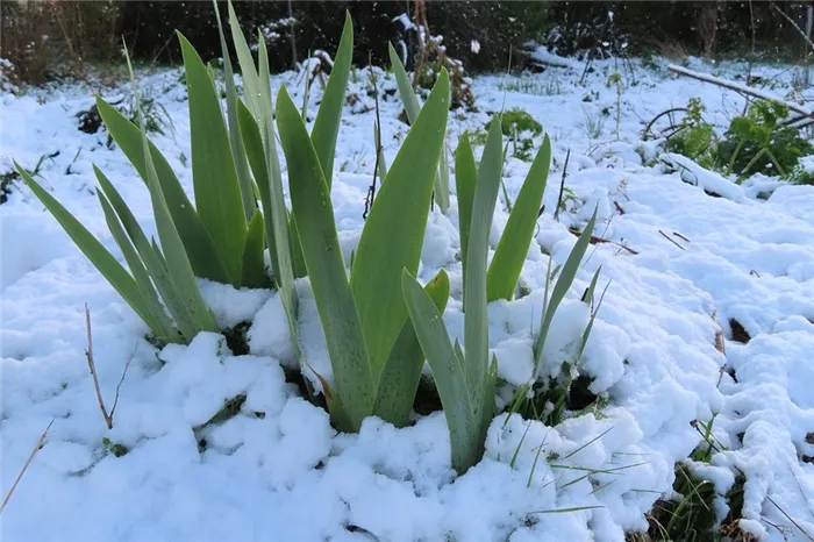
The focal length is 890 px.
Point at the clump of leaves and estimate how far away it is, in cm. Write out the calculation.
Location: (762, 142)
Edges: (718, 152), (799, 134)
Apparent size = sqrt((799 - 718)**2 + (152 - 134)**2) = 83 px
Actual size ~ 22.8 cm
Depth = focal length * actual size / apparent size = 890 * 22.8 / 83 = 244.5 cm
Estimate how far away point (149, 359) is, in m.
1.06
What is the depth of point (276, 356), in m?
1.02
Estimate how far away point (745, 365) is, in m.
1.27
